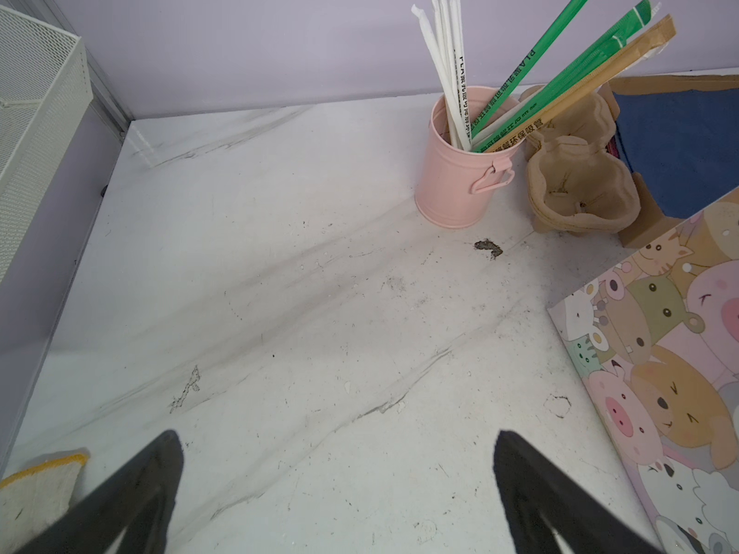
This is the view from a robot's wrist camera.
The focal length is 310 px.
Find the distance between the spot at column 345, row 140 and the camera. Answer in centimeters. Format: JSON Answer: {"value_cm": 46.6}
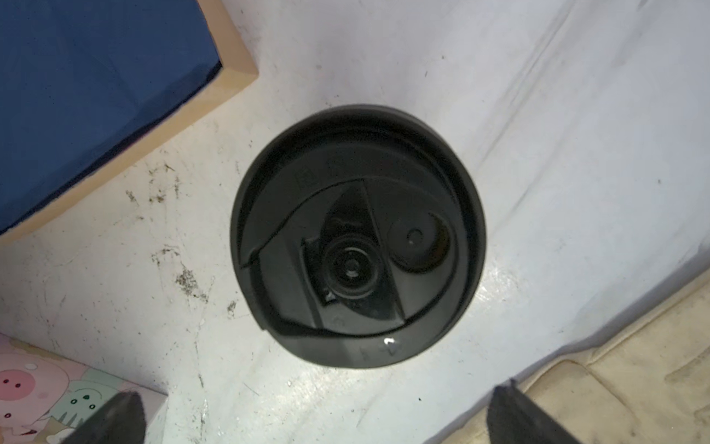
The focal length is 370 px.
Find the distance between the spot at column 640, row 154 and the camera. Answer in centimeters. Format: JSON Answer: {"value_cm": 22.8}
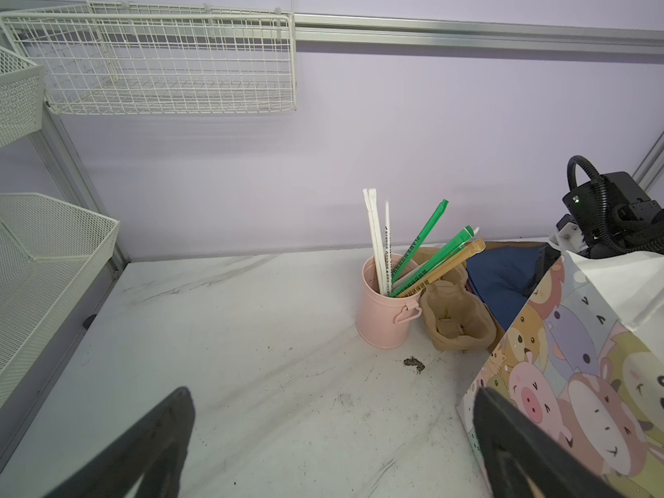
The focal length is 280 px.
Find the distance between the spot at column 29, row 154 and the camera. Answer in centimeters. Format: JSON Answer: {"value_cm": 43.4}
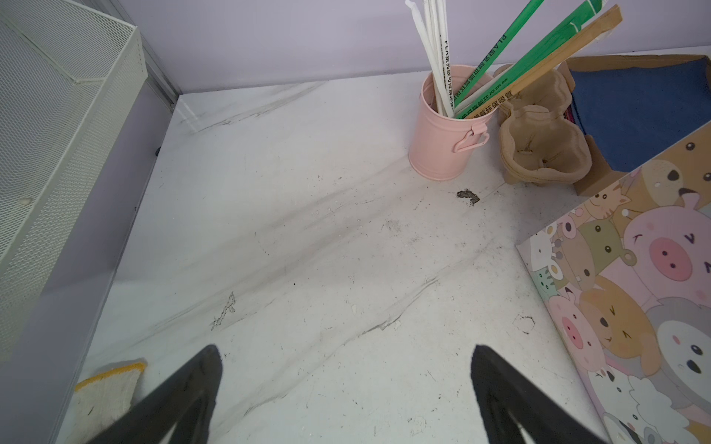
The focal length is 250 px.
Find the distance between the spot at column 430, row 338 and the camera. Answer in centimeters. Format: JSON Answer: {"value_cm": 29.8}
